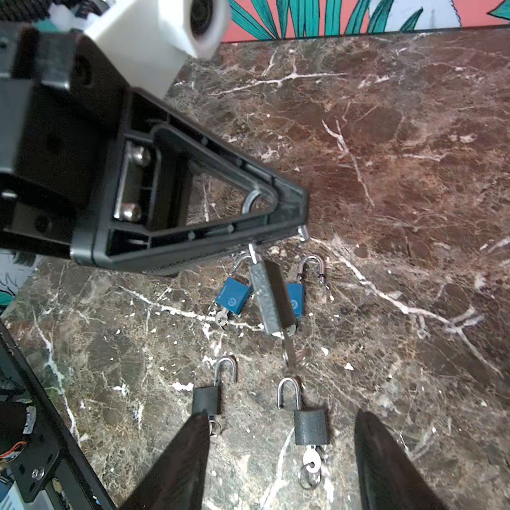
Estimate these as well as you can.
**Question:** Looking down the gripper's axis, how far ahead of the tips is the key @ (289,351)? Use a full sentence.
**Answer:** Projected onto the approach axis, the distance from the fingertips to the key @ (289,351) comes to 17.6 centimetres.

**Question:** Figure out whether the key @ (289,351) lies left or right of the hand. Use a full sentence.
**Answer:** In the photo, the key @ (289,351) is found to the right of the gripper.

**Question:** Please estimate the fingertips' distance from the black padlocks @ (310,426). Reply in plain English.
**Answer:** Straight-line range from the fingertips to the black padlocks @ (310,426): 19.7 centimetres.

